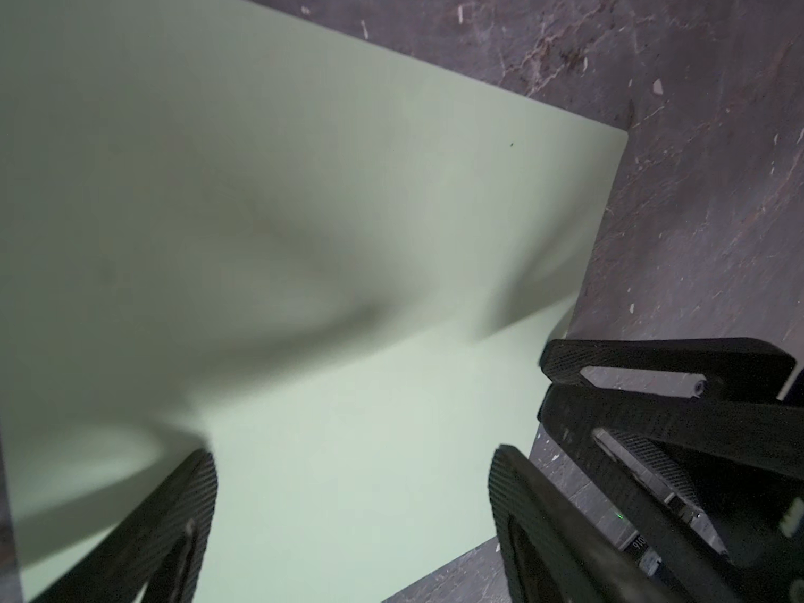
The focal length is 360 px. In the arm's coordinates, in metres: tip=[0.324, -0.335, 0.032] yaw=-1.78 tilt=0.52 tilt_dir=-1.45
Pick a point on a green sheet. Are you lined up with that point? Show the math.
Green sheet: at (285, 227)
Going straight down, the gripper lands at: (319, 424)
Gap right in the picture ~ -0.008 m
Gap up in the picture ~ 0.060 m
Picture right, in the arm's axes = (cos(yaw), sin(yaw)) = (cos(-1.78), sin(-1.78)) = (-0.208, -0.978)
Picture up, in the arm's axes = (-sin(yaw), cos(yaw)) = (0.978, -0.208)
Move = gap right * picture right + gap up * picture up = -0.008 * (-0.208, -0.978) + 0.060 * (0.978, -0.208) = (0.060, -0.005) m
New position = tip + move = (0.324, -0.335) + (0.060, -0.005) = (0.384, -0.340) m
Length of the move = sqrt(0.060**2 + (-0.005)**2) = 0.060 m
Lined up (within 0.02 m)? 0.060 >= 0.02, so no
